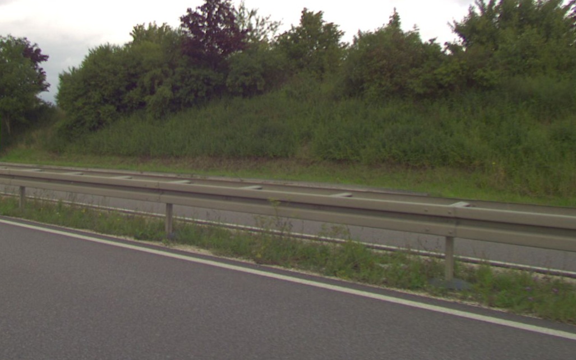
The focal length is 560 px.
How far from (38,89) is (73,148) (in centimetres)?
802

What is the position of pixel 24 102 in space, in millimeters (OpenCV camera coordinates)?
(-20841, -5796, 41398)

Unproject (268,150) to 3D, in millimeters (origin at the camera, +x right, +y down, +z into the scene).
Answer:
(-1041, -1468, 28466)

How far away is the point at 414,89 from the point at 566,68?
7930mm

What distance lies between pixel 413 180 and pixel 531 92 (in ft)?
21.9

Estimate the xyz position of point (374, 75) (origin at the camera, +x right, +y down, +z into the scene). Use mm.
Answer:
(4354, -5201, 29498)

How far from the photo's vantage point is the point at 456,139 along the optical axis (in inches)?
944

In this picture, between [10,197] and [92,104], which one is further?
[92,104]

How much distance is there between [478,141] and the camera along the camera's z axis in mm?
23782

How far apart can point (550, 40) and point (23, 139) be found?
36084 millimetres

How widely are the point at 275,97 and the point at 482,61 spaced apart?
11437 mm

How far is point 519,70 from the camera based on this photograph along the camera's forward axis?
31.0 metres

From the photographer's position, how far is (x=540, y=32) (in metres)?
32.8

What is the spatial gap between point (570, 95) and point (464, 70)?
431cm

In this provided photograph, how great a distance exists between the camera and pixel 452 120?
25.5 m

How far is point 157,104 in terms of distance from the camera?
3581 cm

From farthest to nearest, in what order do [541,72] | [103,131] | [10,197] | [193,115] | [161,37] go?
[161,37] → [103,131] → [193,115] → [541,72] → [10,197]

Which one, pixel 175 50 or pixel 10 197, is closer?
pixel 10 197

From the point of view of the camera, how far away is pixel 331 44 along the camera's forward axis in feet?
131

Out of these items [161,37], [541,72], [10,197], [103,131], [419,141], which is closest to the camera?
[10,197]

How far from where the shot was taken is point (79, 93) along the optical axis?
121ft

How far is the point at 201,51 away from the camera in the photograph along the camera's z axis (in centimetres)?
3692

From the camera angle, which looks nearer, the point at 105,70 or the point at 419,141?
the point at 419,141
